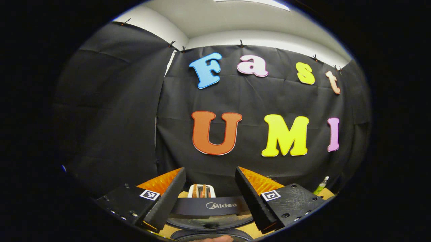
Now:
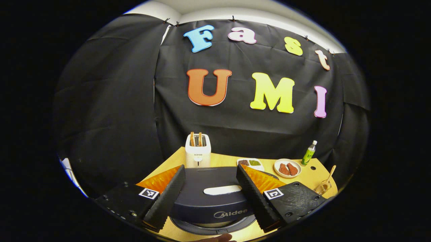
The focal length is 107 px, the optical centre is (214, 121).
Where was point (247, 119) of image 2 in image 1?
[258, 168]
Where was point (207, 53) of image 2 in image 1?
[215, 90]
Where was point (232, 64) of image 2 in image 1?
[243, 104]
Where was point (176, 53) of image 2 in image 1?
[181, 89]
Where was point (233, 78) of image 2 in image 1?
[244, 123]
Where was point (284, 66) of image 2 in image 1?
[298, 101]
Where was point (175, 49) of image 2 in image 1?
[180, 83]
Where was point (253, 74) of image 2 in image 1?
[265, 117]
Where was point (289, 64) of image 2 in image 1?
[303, 98]
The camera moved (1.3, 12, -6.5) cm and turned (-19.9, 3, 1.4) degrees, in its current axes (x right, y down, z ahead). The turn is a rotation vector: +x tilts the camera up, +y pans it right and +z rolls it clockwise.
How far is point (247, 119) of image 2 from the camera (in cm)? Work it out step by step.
Same point in image 1: (258, 168)
Lens distortion: too large to triangulate
Estimated depth ~ 70.1 cm
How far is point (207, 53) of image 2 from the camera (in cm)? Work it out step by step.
Same point in image 1: (215, 90)
Lens distortion: too large to triangulate
Estimated depth ~ 65.7 cm
